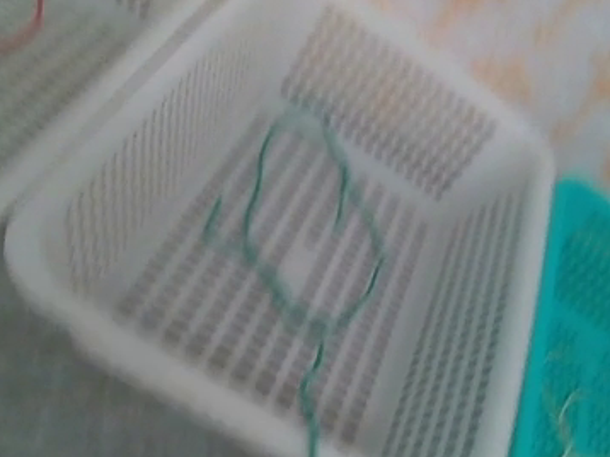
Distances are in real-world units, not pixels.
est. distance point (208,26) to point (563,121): 319mm
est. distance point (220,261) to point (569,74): 322mm
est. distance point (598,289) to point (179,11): 401mm
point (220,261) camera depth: 455mm
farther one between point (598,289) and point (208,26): point (598,289)
